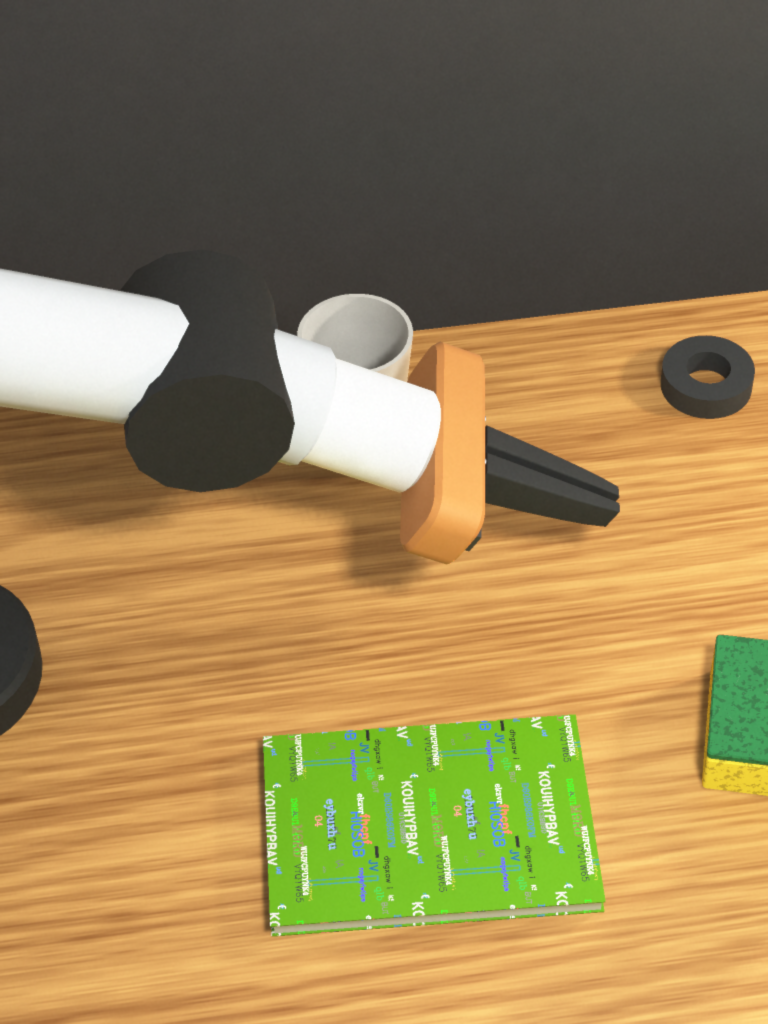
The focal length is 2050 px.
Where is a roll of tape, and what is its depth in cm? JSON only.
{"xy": [707, 394], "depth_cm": 145.6}
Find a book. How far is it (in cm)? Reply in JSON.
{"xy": [429, 826], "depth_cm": 123.5}
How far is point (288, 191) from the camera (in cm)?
170.1
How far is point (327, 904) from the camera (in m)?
1.201
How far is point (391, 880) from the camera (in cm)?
121.1
